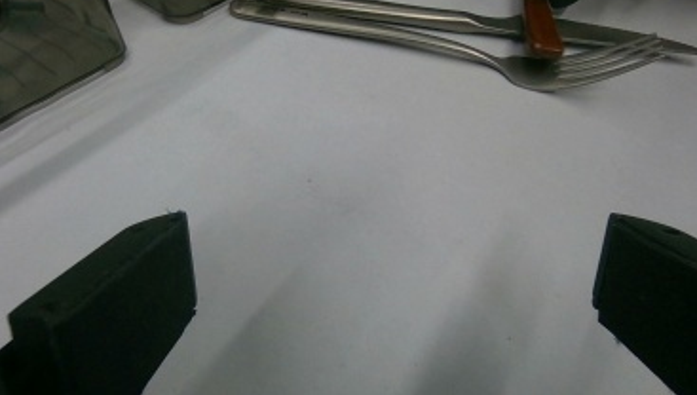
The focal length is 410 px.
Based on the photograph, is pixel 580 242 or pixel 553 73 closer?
pixel 580 242

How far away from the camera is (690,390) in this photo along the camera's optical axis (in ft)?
0.215

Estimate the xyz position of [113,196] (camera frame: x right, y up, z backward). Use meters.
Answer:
(-0.077, 0.000, -0.135)

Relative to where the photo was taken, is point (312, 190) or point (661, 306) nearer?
point (661, 306)

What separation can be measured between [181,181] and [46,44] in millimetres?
67

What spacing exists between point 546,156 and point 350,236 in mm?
88

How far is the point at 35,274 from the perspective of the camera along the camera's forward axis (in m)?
0.118

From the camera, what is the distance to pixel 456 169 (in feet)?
0.506

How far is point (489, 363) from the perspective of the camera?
114 mm

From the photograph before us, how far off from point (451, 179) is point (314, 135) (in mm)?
54

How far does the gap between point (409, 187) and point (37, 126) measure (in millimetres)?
135

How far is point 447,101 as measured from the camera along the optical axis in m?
0.176

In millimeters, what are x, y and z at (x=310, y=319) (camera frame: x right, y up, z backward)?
(-11, -35, -117)

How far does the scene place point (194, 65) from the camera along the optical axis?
17.5 centimetres

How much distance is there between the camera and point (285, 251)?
129mm

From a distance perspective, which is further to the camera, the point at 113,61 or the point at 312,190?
the point at 113,61

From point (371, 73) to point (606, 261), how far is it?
12.8 cm

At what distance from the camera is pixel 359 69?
0.600 ft

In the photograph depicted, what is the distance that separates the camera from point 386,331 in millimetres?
117

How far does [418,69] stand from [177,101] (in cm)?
10.4

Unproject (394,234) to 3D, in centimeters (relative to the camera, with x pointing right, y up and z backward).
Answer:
(1.5, -1.2, -13.6)

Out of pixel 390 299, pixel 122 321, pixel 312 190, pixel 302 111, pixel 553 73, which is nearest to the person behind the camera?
pixel 122 321

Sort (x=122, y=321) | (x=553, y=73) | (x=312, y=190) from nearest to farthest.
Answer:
(x=122, y=321), (x=312, y=190), (x=553, y=73)
